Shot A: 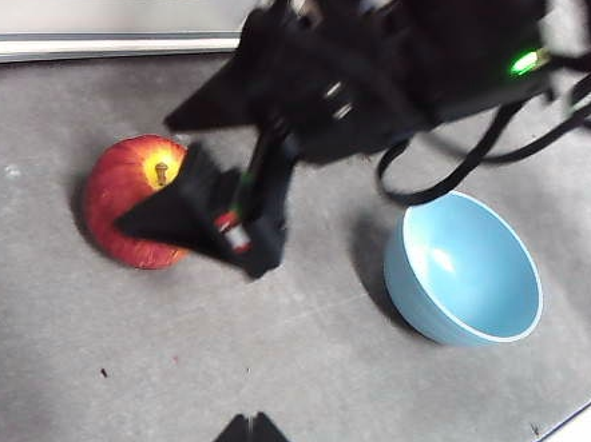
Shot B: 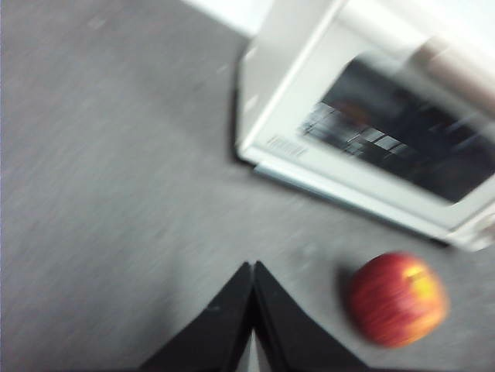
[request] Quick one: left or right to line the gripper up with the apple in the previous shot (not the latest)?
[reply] left
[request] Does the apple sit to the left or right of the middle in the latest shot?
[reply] right
